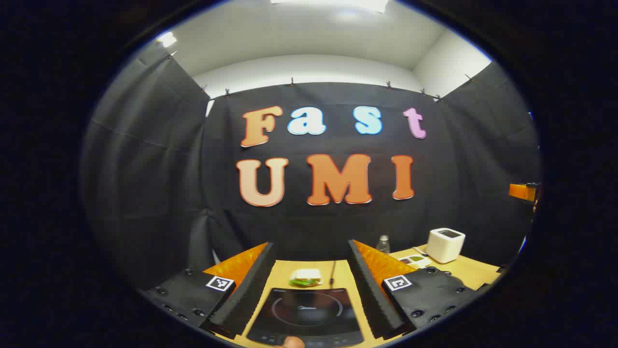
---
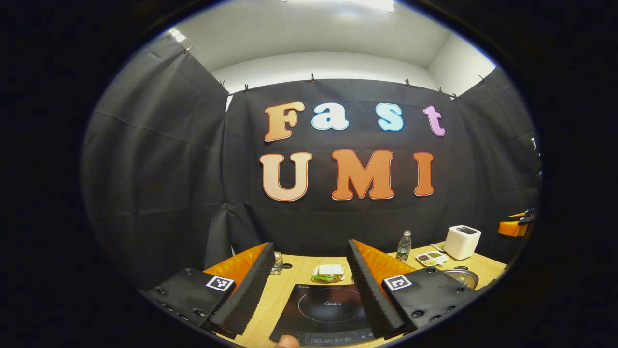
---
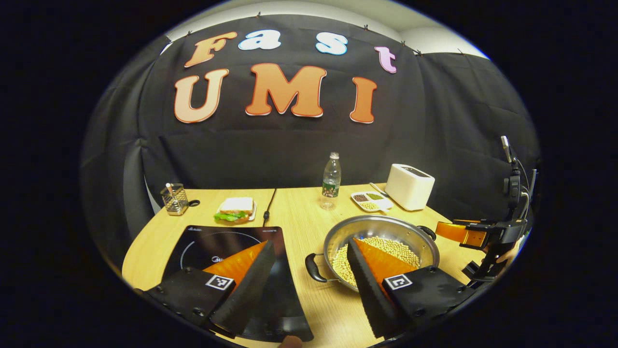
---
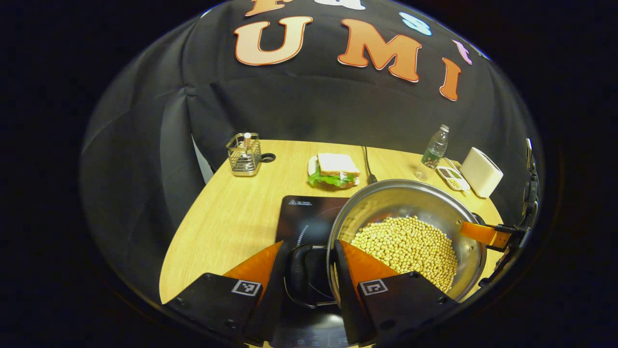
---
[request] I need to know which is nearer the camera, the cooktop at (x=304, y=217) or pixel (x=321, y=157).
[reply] The cooktop at (x=304, y=217).
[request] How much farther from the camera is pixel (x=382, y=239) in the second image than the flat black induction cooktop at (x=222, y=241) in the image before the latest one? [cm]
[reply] 51 cm.
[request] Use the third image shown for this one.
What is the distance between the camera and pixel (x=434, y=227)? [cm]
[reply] 42 cm.
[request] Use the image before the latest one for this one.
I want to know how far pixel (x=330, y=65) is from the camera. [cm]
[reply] 59 cm.
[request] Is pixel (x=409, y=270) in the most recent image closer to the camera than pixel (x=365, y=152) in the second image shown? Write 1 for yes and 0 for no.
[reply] 1
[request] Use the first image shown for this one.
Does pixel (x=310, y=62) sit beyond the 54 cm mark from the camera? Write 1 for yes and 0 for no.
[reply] 1
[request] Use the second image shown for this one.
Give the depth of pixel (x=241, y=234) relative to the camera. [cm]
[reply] 88 cm.
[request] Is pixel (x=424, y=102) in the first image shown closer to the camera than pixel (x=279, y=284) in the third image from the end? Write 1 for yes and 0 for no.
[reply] 0
